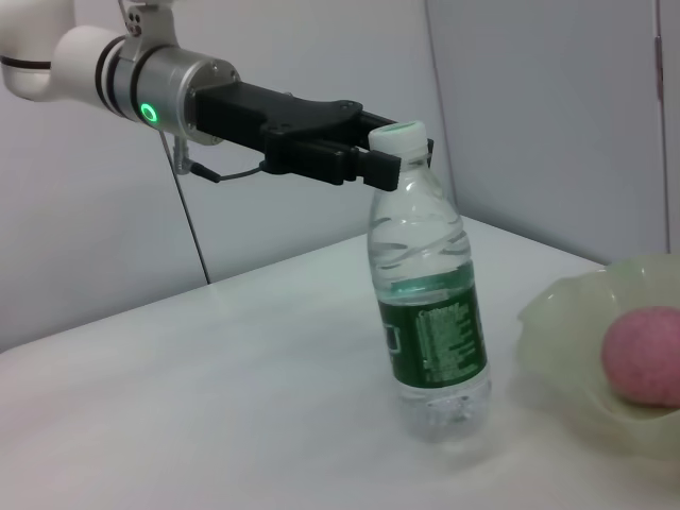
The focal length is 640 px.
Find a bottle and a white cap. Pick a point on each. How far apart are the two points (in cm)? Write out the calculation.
Bottle: pixel (419, 244), depth ≈ 37.3 cm
White cap: pixel (405, 138), depth ≈ 36.5 cm
Gap in the image plane ≈ 6.1 cm
Depth gap = 37.3 − 36.5 = 0.8 cm
Straight-line distance = √(gap in the image plane² + depth gap²) = √(6.1² + 0.8²) = 6.2 cm
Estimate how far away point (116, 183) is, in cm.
76.5
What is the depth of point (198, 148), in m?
0.79
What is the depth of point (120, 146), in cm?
75.5
